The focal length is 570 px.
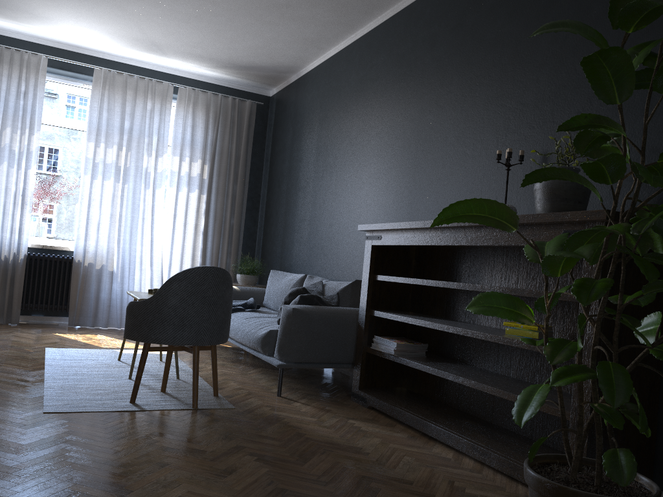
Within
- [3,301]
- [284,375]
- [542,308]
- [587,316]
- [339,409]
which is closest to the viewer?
[587,316]

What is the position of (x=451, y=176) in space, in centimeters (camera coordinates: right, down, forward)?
(79, -53, 376)

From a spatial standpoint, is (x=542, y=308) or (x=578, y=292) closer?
(x=578, y=292)

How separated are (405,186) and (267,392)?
1.77m

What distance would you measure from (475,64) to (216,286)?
213 centimetres

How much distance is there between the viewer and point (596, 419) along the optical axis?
1.71 metres

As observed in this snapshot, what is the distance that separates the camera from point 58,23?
5.60 m

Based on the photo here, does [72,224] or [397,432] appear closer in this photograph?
[397,432]

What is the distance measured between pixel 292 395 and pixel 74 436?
152cm

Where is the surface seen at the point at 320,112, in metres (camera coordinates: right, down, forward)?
(-0.11, -1.46, 5.77)

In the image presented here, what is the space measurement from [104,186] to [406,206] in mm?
3585

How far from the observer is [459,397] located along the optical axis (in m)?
3.42

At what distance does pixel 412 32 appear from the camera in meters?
4.35

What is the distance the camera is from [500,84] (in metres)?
3.42

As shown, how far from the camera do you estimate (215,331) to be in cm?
331

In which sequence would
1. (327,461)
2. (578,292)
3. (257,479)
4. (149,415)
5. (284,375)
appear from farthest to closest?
(284,375), (149,415), (327,461), (257,479), (578,292)

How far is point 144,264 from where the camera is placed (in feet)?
20.7

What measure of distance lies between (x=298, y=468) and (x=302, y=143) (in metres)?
4.25

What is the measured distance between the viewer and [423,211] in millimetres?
4011

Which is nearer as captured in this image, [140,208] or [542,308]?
[542,308]

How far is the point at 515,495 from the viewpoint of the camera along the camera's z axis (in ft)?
7.71

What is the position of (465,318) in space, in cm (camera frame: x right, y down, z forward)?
(80, 37, 344)

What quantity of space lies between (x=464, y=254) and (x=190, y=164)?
4.05 m
